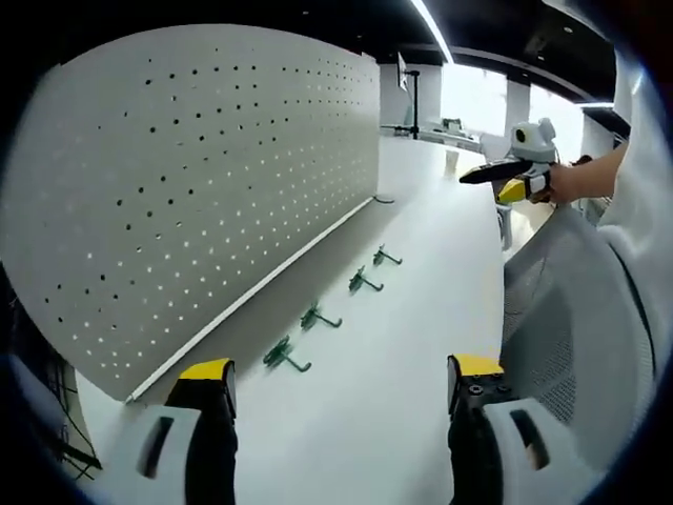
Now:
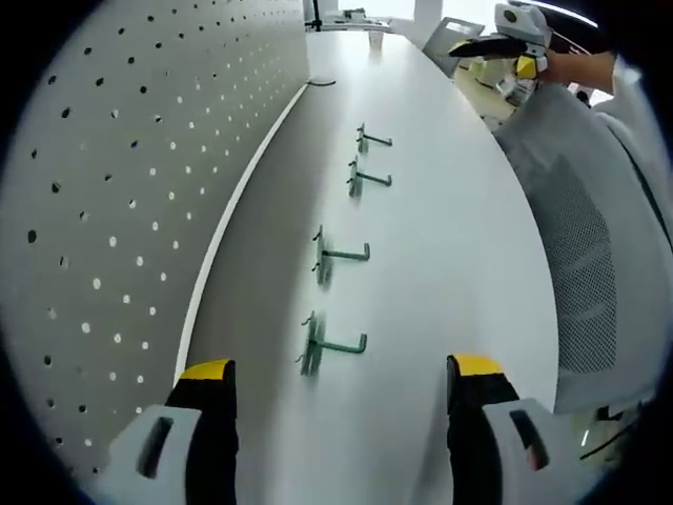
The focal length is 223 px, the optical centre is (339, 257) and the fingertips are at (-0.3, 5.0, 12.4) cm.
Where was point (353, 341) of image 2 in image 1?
[302, 363]
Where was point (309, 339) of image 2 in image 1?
[279, 348]
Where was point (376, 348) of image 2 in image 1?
[314, 374]
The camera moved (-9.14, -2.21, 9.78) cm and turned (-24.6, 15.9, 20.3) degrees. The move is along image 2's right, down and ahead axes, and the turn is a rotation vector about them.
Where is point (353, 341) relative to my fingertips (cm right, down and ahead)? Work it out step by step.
In image 1: (302, 363)
Lens distortion: small
Without the rotation = (302, 363) rotated by (24.6, -15.9, -20.3) degrees = (265, 281)
Disparity in x = 265 - 353 = -88 px
Pixels from centre = 265 - 339 = -74 px
Depth = (focal length * move right - pixels from centre * move ahead) / disparity = (223 * (-9.14) - (-74) * 9.78) / (-88) = (-2038.22 - (-723.72)) / (-88) = -1314.5 / (-88) = 14.9 cm
Right of the camera: about 1.0 cm
Down from the camera: about 6.0 cm
From the fingertips = (right, down, depth) - fingertips = (1.0, 6.0, 14.9) - (-0.3, 5.0, 12.4) = (1.3, 1.0, 2.5) cm
If I closed now, would that point be between the fingertips? no
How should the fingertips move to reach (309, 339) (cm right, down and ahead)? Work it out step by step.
In image 1: (279, 348)
Lens distortion: small
Without the rotation = (279, 348) rotated by (24.6, -15.9, -20.3) degrees = (236, 278)
Disparity in x = 236 - 309 = -73 px
Pixels from centre = 236 - 339 = -103 px
Depth = (focal length * move right - pixels from centre * move ahead) / disparity = (223 * (-9.14) - (-103) * 9.78) / (-73) = (-2038.22 - (-1007.34)) / (-73) = -1030.88 / (-73) = 14.1 cm
Right of the camera: about -2.0 cm
Down from the camera: about 5.5 cm
From the fingertips = (right, down, depth) - fingertips = (-2.0, 5.5, 14.1) - (-0.3, 5.0, 12.4) = (-1.7, 0.5, 1.7) cm
If I closed now, would that point be between the fingertips? no
